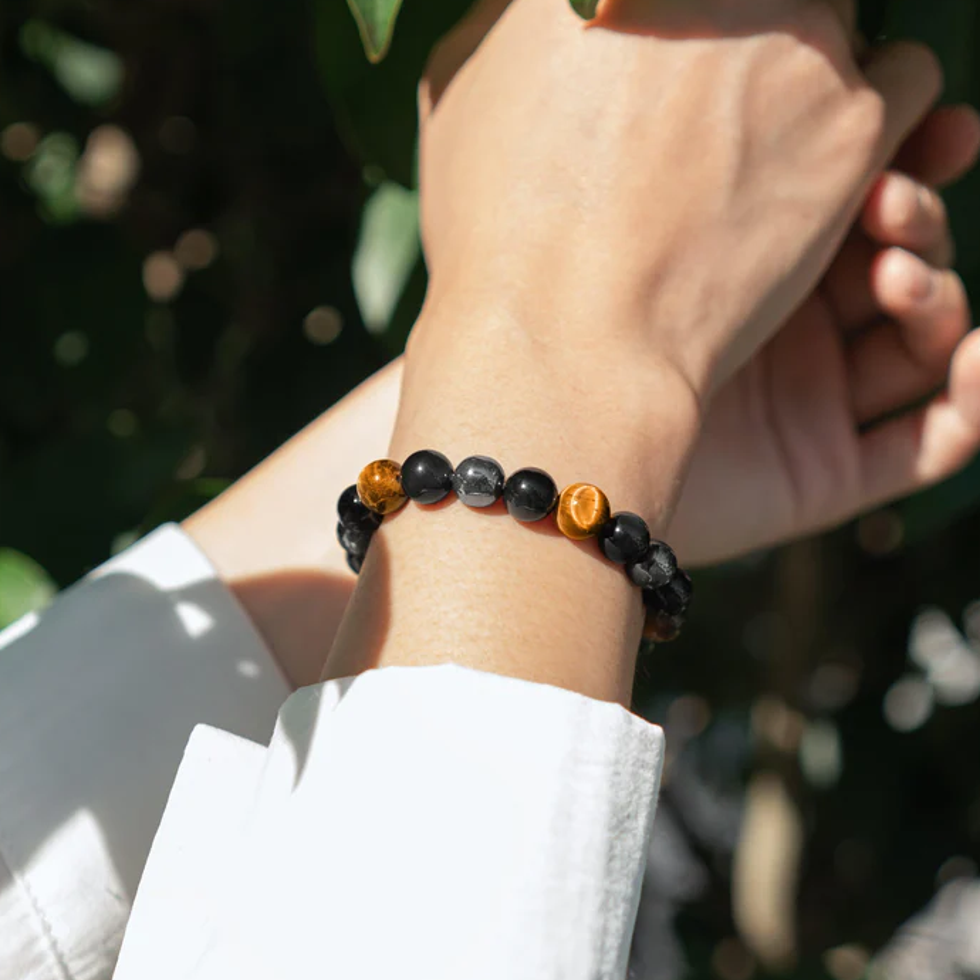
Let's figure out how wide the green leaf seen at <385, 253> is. 1.6 centimeters
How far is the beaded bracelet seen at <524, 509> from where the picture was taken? 32.7 centimeters
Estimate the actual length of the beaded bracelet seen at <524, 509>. 6.3 centimeters
